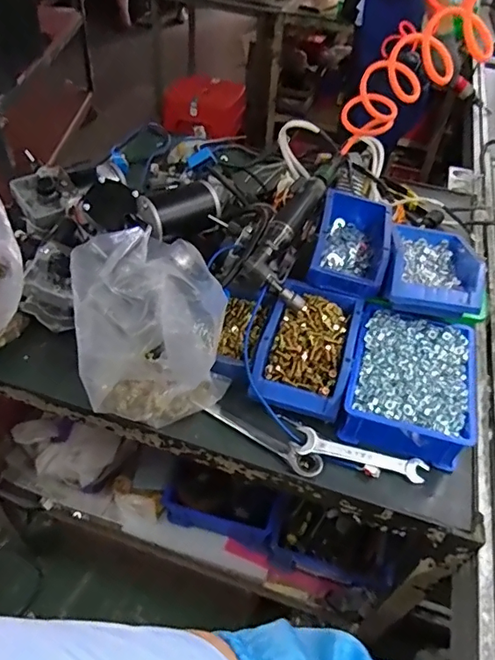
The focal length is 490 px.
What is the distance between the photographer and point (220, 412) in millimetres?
630

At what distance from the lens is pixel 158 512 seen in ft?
3.006

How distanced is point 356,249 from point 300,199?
0.114 meters

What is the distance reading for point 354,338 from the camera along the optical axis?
62.6cm

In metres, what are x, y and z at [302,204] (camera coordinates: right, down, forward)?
(0.079, -0.182, 0.706)

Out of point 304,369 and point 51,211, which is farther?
point 51,211

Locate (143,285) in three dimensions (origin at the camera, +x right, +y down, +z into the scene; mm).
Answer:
(-124, -53, 583)

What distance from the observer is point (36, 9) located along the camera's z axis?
222.8 cm

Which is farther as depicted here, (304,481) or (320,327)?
(320,327)

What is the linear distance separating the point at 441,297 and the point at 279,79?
1.904m

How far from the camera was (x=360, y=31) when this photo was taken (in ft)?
4.707

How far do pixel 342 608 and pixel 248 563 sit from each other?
0.173 m

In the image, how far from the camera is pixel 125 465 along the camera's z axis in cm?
94.4

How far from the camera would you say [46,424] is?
0.904 m

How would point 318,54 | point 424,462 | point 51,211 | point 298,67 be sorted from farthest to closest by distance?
point 318,54, point 298,67, point 51,211, point 424,462

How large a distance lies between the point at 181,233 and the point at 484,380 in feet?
1.627

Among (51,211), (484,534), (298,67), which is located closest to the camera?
(484,534)

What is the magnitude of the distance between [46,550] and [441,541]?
1.088m

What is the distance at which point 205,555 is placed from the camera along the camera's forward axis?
90.5 cm

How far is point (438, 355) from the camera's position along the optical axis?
0.629 m

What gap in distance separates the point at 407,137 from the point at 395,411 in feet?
6.245

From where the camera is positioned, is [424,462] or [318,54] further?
[318,54]

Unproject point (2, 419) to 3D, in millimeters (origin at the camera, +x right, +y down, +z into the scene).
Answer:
(-470, 171, 936)
